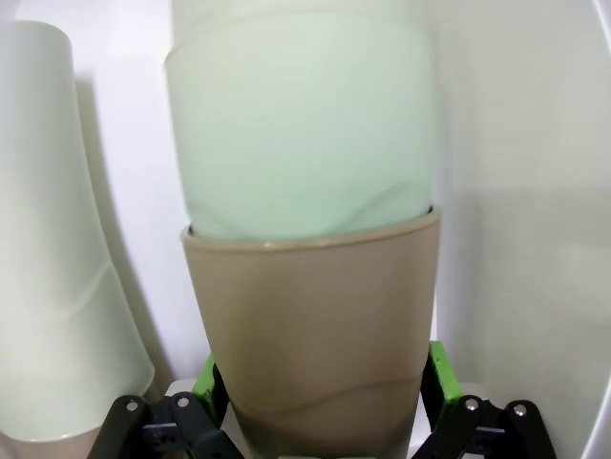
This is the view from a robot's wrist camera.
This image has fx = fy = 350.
closest to cam between the point at 147,325 and the point at 215,445?
A) the point at 215,445
B) the point at 147,325
A) the point at 215,445
From the tan cup located at 315,345, how far is the mint cup located at 301,125?
A) 24 centimetres
B) 8 centimetres
C) 4 centimetres
D) 14 centimetres
C) 4 centimetres
Say the depth of the tan cup located at 315,345.
A) 21 centimetres
B) 7 centimetres
C) 15 centimetres
D) 10 centimetres
B) 7 centimetres
Between the point at 250,425 and the point at 315,296, how far is it?
A) 5 centimetres
B) 9 centimetres
A) 5 centimetres
Check which of the mint cup located at 301,125 and the point at 250,425 is farther from the camera.
A) the point at 250,425
B) the mint cup located at 301,125
A) the point at 250,425
